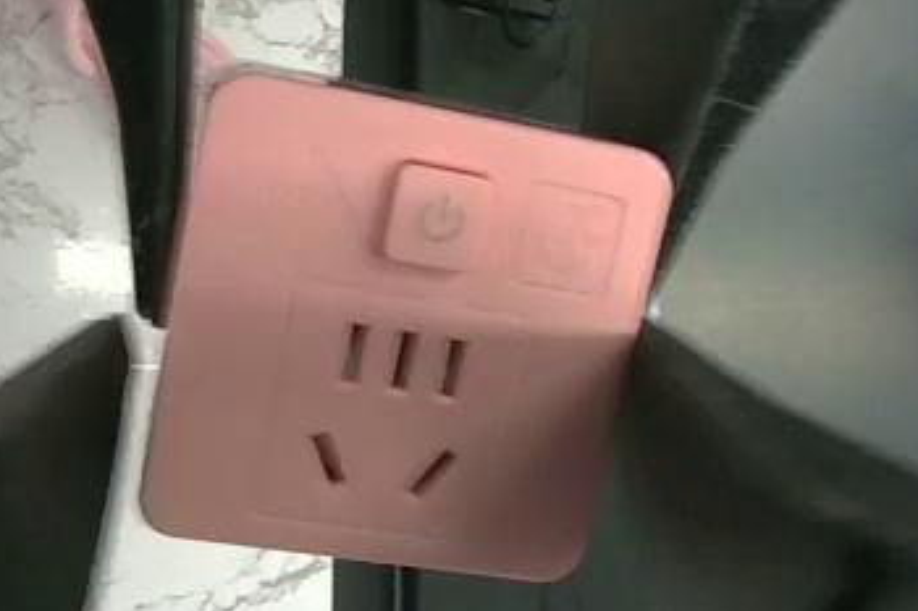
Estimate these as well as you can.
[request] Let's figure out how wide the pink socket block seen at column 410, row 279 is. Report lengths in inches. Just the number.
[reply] 2.3
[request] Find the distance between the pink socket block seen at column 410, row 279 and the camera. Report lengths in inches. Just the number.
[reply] 5.0
